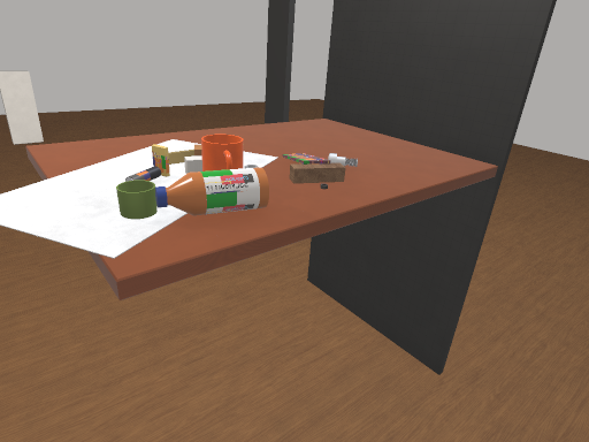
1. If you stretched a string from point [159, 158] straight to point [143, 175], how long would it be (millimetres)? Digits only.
57
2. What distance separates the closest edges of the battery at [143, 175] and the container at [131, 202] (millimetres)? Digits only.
70
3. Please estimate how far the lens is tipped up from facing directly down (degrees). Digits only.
65
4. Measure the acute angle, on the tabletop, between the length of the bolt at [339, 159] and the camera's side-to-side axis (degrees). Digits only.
7
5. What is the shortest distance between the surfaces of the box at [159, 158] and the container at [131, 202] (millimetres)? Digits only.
133
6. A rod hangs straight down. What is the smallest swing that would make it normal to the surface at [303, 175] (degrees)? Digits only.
90
